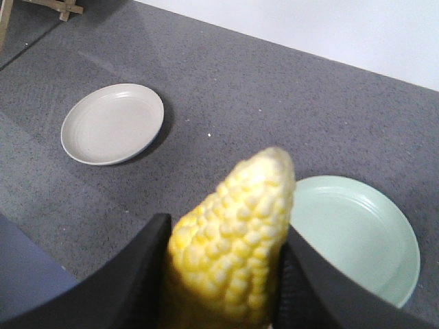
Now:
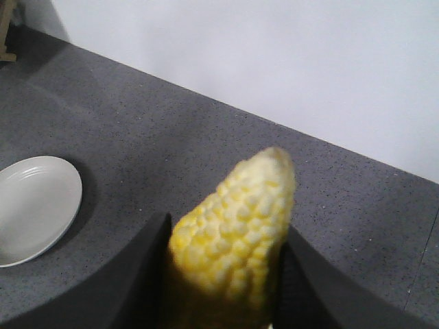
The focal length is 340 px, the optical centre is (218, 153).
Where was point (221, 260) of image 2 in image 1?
moved
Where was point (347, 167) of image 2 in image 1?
[397, 96]
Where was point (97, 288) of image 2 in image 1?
on the gripper
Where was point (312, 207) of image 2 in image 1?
[366, 127]
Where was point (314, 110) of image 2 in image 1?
[370, 44]
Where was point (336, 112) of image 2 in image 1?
[391, 44]
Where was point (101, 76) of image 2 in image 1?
[163, 25]
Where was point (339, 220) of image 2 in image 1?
[390, 137]
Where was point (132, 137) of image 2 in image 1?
[196, 74]
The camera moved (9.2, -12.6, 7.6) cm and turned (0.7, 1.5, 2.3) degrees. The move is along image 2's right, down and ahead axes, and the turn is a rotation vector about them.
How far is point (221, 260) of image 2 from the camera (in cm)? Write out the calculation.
Same point in image 1: it moved, so can't triangulate
Depth by eye: about 9.0 cm
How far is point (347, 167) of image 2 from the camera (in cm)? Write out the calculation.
Same point in image 1: (397, 96)
Lens distortion: small
With the camera's turn undone = (397, 96) rotated by (-0.7, -1.5, -2.3) degrees = (383, 94)
Parallax in y = 94 - 167 = -73 px
Pixels from centre = 94 - 153 = -59 px
Depth = (focal length * move down - pixels from centre * move ahead) / parallax = (340 * (-12.6) - (-59) * 7.6) / (-73) = (-4284 - (-448.4)) / (-73) = -3835.6 / (-73) = 52.5 cm
